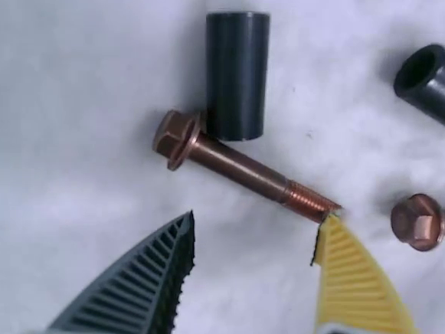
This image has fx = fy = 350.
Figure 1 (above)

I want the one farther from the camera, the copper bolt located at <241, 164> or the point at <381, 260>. The point at <381, 260>
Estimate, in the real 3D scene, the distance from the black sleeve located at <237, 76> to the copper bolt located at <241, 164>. 3.1 centimeters
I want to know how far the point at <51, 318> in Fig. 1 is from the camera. 14.8 centimeters
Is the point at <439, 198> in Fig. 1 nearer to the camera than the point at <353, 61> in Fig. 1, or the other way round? The point at <353, 61> in Fig. 1
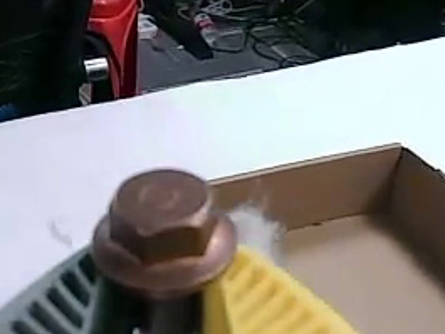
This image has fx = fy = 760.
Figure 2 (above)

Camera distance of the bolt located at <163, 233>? 10.9 centimeters
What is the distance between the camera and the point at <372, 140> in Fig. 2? 57.0 centimeters
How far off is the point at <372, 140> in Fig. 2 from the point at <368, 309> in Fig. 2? 18.9 centimeters
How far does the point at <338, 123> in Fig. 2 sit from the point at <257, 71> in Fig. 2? 150.4 centimeters
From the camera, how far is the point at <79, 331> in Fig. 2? 10.2 centimeters
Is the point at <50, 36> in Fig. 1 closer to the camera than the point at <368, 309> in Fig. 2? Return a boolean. True
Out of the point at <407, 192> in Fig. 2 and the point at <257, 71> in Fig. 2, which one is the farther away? The point at <257, 71> in Fig. 2
